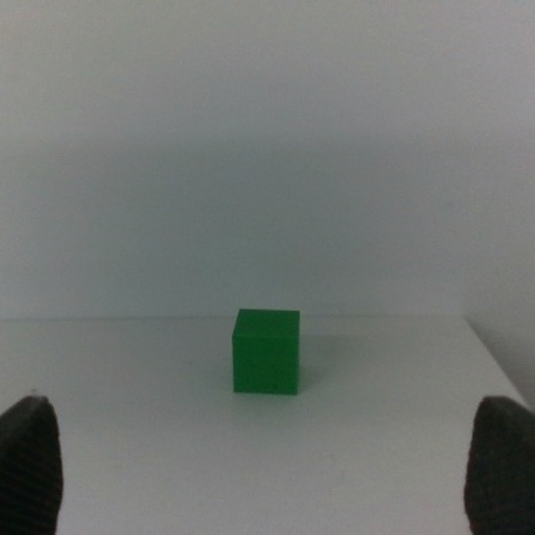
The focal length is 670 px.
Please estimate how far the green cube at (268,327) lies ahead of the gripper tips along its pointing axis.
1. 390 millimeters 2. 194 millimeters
1.

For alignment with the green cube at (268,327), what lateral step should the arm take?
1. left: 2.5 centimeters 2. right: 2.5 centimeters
2.

